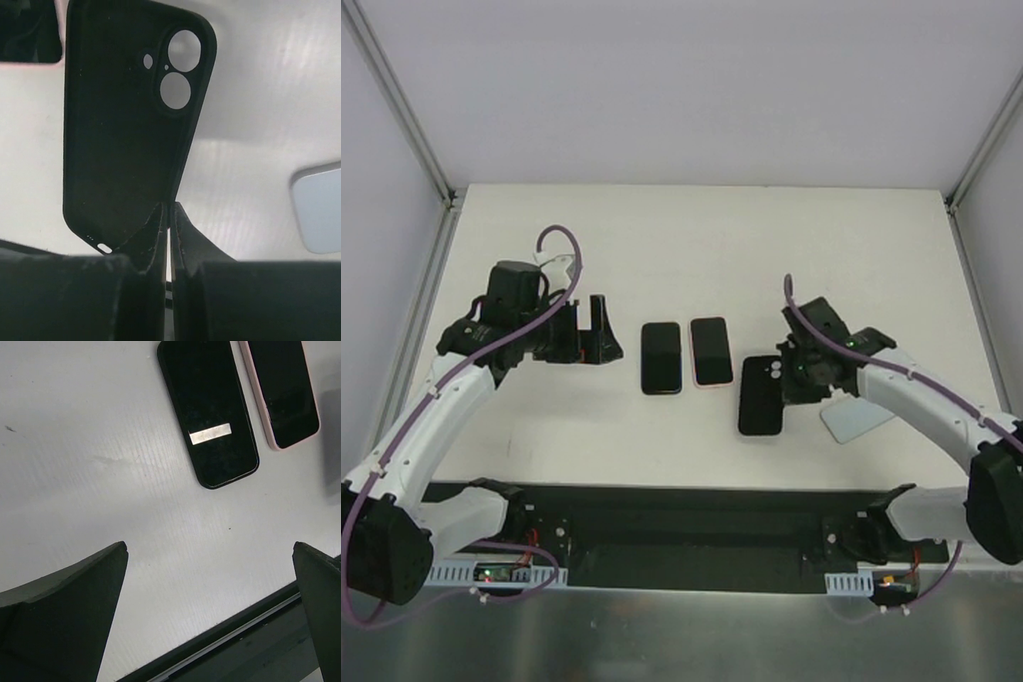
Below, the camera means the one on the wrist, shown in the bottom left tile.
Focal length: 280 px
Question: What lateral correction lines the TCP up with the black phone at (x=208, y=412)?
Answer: Left 0.4 centimetres.

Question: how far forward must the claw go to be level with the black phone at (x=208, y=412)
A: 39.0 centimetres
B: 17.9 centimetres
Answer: B

